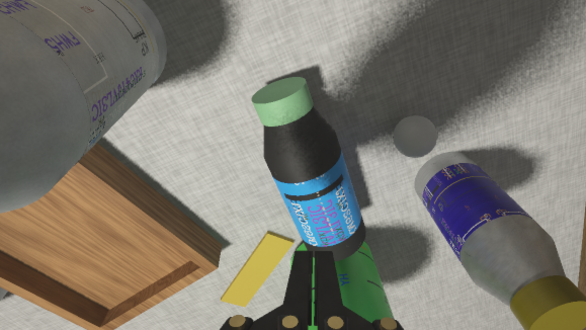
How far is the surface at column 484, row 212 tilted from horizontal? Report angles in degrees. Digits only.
90
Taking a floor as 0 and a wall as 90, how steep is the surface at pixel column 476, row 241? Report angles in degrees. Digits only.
90
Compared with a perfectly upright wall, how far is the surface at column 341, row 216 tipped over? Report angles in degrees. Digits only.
63
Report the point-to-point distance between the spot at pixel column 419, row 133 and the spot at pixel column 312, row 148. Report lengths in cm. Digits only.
7
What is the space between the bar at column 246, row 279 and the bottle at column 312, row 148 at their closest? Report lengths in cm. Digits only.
2
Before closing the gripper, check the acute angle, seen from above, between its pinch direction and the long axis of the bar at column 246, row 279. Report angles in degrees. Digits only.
59
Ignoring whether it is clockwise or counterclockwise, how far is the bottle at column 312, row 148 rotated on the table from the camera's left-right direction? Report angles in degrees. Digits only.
71
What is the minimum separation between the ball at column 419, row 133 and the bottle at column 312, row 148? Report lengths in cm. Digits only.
3
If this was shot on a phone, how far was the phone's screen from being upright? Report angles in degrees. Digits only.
57
